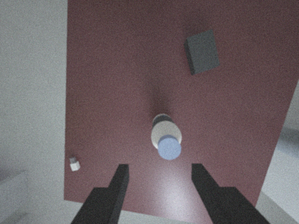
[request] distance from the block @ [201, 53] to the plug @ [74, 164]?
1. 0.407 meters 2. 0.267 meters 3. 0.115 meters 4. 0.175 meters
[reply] 1.
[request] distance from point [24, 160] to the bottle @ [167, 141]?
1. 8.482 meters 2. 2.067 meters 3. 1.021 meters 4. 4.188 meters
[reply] 2.
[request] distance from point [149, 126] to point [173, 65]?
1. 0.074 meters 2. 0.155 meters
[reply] 2.
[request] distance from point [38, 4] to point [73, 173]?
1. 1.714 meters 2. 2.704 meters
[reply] 1.
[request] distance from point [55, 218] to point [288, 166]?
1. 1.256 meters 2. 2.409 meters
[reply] 2.
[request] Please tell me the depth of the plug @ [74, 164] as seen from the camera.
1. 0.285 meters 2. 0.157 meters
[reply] 1.
